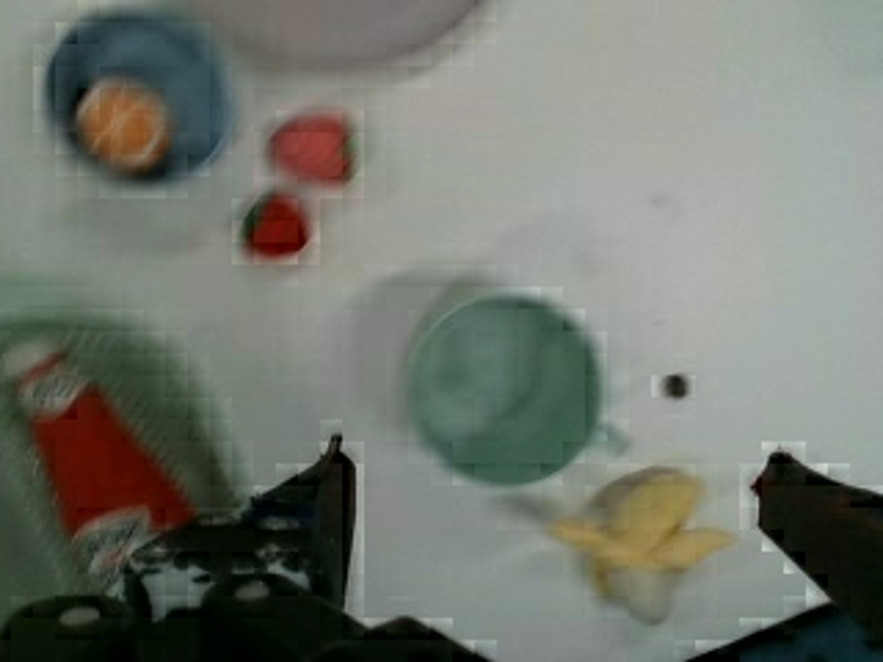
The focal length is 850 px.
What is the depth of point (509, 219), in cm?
55.9
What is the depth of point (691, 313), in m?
0.553
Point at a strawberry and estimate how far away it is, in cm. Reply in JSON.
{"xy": [274, 227], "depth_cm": 54.4}
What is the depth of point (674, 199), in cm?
55.6
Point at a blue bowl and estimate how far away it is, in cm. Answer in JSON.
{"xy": [144, 48], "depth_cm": 52.7}
